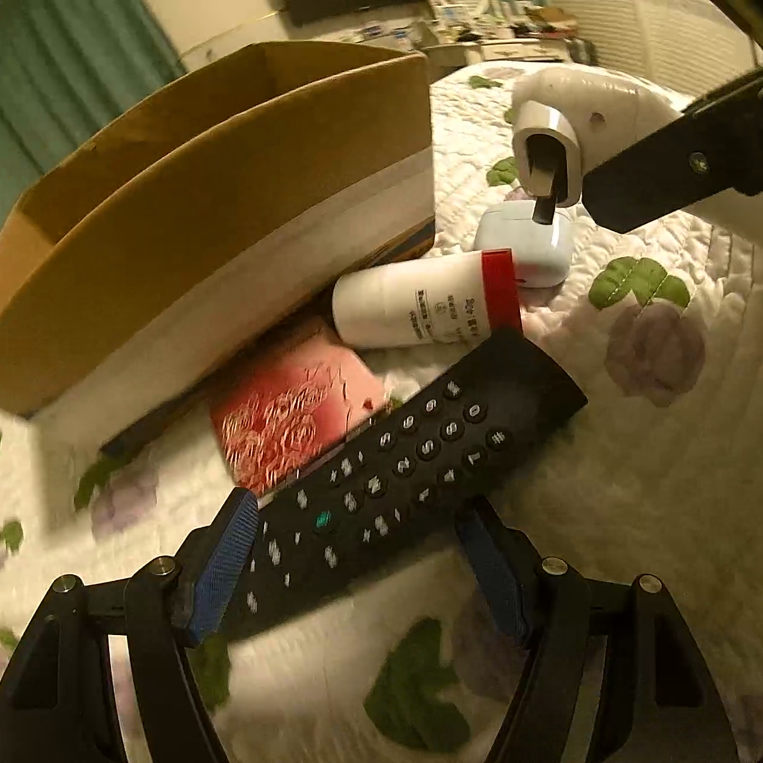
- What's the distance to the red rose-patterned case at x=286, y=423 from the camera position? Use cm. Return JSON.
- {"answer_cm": 13.5}
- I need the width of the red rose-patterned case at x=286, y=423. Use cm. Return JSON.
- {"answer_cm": 6.7}
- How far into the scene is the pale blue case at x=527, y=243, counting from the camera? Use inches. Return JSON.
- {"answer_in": 4.8}
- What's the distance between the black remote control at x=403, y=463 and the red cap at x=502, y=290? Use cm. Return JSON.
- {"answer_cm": 6.5}
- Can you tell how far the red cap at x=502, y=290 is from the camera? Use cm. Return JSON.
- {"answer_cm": 10.9}
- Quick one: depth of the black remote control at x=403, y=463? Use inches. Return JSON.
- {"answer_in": 4.3}
